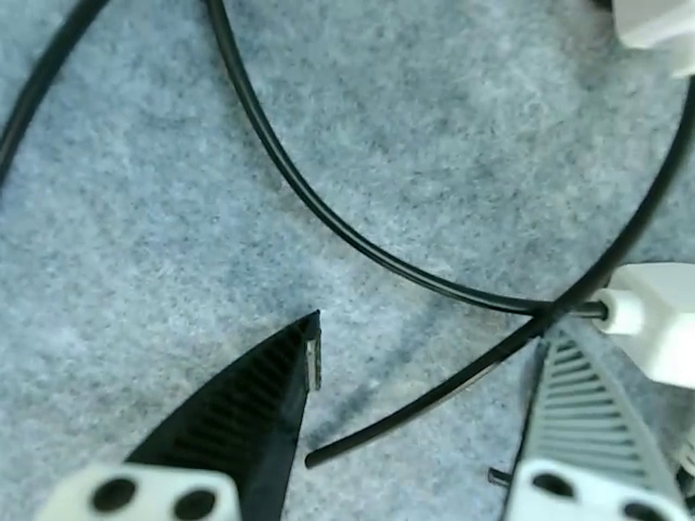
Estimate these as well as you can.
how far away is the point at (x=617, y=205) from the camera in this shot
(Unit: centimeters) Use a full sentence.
Along the camera's viewing axis, the point at (x=617, y=205) is 12.3 centimeters out.

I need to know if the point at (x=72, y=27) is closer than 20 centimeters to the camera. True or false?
true

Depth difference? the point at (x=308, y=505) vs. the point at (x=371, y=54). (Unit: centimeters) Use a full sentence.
The offset in depth of the point at (x=308, y=505) relative to the point at (x=371, y=54) is 3.6 centimeters.

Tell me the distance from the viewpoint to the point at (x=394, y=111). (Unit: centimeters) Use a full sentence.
From the lens, the point at (x=394, y=111) is about 11.1 centimeters away.

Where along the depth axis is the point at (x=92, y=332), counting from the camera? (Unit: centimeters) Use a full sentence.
In camera coordinates, the point at (x=92, y=332) has a depth of 12.1 centimeters.

